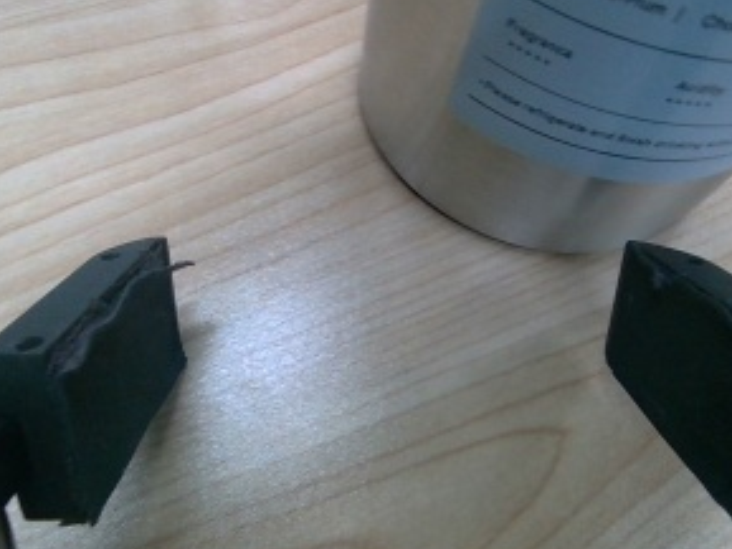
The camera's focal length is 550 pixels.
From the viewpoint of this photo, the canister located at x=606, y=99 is 8.1 centimeters away.
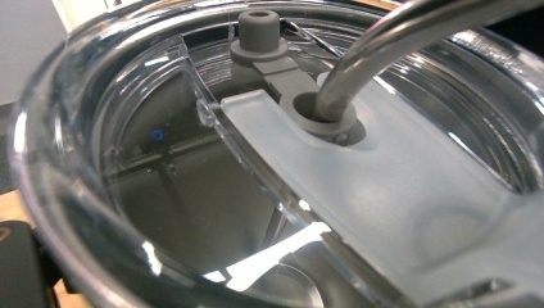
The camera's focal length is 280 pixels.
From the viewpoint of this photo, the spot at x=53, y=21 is 127.0 centimeters away.
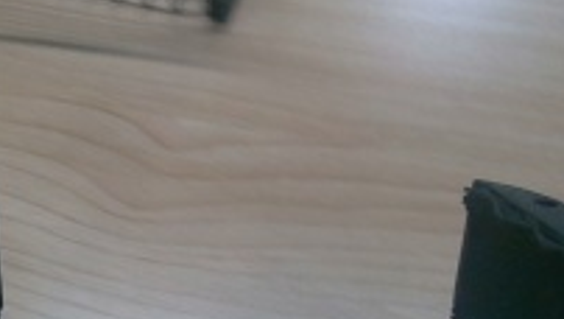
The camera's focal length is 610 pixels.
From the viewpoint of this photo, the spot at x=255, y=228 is 18.2 centimeters away.
